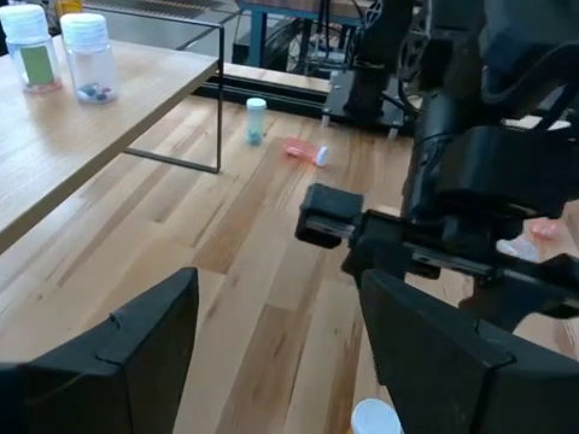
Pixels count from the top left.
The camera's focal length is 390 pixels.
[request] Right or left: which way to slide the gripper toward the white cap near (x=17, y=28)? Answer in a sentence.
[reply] With respect to the fingers, the white cap near (x=17, y=28) is located on the left.
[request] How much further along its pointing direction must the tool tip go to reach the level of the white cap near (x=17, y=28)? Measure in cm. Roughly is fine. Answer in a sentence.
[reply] Projected onto the approach axis, the distance from the fingertips to the white cap near (x=17, y=28) comes to 23 cm.
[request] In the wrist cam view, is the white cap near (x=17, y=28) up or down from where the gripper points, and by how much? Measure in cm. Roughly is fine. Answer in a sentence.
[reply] Aligning the fingers with the white cap near (x=17, y=28), as seen in the wrist camera, takes a vertical move of 9 cm up.
